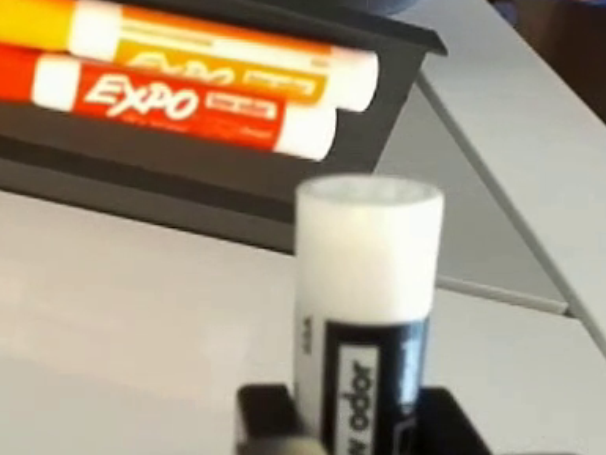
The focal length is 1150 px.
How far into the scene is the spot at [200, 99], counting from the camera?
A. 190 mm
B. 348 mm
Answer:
B
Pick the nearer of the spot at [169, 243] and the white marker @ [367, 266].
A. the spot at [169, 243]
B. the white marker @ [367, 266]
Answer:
B
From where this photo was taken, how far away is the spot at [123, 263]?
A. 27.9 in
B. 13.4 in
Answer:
B
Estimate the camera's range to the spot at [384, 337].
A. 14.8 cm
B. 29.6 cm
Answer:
A
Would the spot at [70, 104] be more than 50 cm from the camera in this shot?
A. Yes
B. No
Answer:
B
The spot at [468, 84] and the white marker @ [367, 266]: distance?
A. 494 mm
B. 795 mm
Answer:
A
